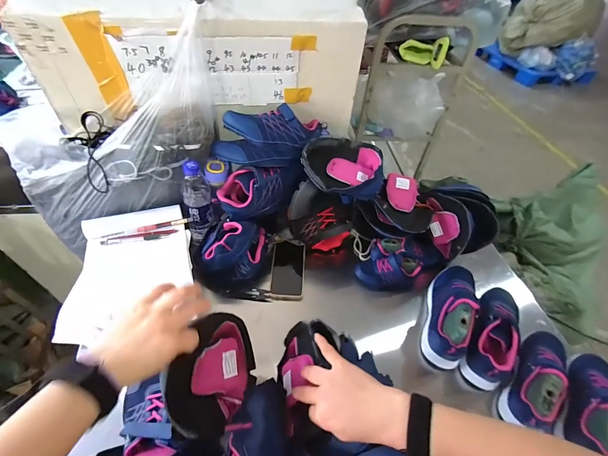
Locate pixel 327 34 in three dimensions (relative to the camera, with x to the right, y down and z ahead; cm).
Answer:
(4.8, -39.2, 60.4)

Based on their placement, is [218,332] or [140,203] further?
[140,203]

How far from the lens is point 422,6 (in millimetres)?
770

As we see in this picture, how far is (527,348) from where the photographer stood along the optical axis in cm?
59.3

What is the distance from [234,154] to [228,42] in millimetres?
214

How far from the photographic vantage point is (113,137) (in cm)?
57.6

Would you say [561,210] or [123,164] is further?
[561,210]

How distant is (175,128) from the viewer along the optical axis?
0.59m

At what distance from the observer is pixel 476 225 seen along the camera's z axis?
673mm

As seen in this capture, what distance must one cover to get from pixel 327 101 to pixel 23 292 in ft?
3.97

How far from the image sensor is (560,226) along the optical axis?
124.6cm

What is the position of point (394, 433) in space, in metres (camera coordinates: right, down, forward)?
(0.093, 0.210, 0.306)

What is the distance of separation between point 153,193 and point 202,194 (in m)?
0.10

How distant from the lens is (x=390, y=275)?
2.249 feet

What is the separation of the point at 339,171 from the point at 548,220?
108.7 cm

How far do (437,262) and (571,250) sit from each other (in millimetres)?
880

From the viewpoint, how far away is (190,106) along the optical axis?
582 millimetres

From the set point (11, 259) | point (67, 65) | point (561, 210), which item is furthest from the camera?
point (561, 210)

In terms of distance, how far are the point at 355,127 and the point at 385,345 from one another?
730mm

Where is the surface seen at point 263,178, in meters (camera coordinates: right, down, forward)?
(-0.089, -0.110, 0.662)

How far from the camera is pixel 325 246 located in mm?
748

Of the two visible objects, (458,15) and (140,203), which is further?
(458,15)

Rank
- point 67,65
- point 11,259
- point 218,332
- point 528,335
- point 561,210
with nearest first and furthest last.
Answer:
point 218,332, point 67,65, point 528,335, point 11,259, point 561,210
